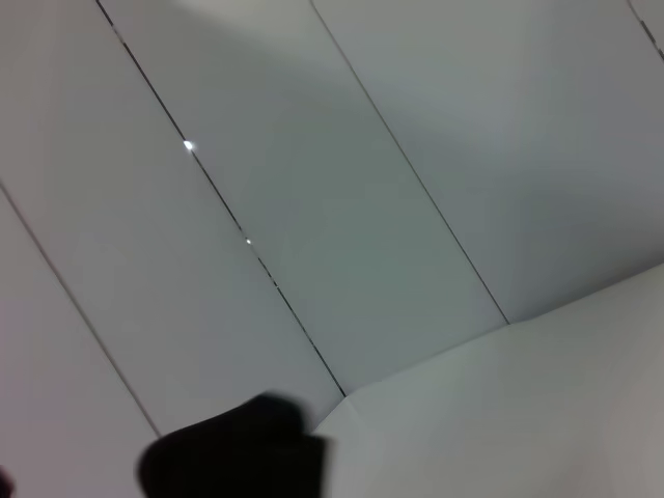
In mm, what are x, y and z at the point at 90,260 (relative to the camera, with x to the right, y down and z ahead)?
(-404, 17, 1030)

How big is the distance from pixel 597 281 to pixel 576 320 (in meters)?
0.116

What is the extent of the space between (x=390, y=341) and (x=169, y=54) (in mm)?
702

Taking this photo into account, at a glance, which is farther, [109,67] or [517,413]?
[109,67]

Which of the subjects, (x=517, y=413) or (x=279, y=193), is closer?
(x=517, y=413)

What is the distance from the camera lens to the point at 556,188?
975 mm

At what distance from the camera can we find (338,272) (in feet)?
4.024

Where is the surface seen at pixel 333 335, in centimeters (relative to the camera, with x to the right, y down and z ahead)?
(-1.1, 17.5, 128.6)

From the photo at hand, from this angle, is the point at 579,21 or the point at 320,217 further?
the point at 320,217

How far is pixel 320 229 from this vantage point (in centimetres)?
121.1

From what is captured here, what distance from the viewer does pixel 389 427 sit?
94.5 cm

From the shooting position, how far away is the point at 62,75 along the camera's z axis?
1125 millimetres

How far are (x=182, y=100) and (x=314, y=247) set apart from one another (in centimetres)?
39.1

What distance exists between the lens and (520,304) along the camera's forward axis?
3.510 ft

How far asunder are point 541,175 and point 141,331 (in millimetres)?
689

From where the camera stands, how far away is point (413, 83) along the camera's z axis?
3.372 feet

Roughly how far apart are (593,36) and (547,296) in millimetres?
406

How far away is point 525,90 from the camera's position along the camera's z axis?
946 mm

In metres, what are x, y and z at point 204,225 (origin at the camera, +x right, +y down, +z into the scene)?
(-0.262, -0.048, 1.229)

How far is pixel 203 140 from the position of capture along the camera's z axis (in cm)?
125.2

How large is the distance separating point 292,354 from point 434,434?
50.6 cm
